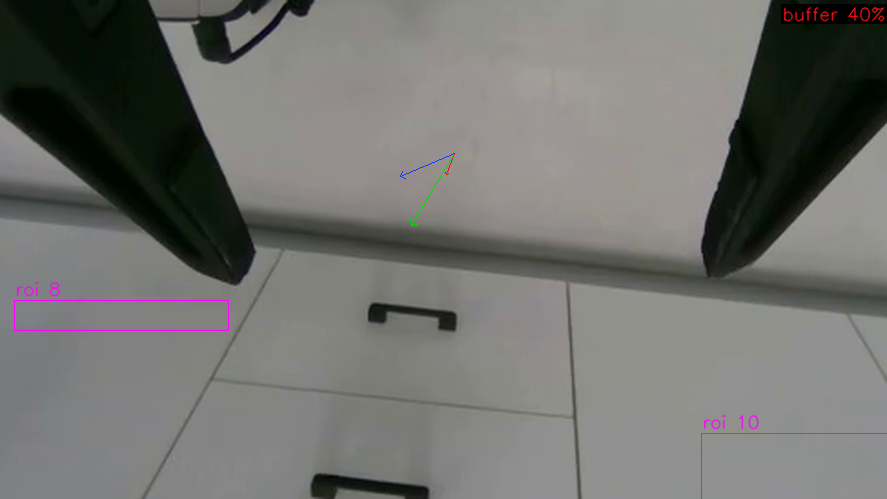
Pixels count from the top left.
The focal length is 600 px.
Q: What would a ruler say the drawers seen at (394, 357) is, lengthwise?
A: It measures roughly 0.347 m.
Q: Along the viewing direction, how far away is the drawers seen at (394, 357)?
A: Roughly 0.627 m from the viewpoint.
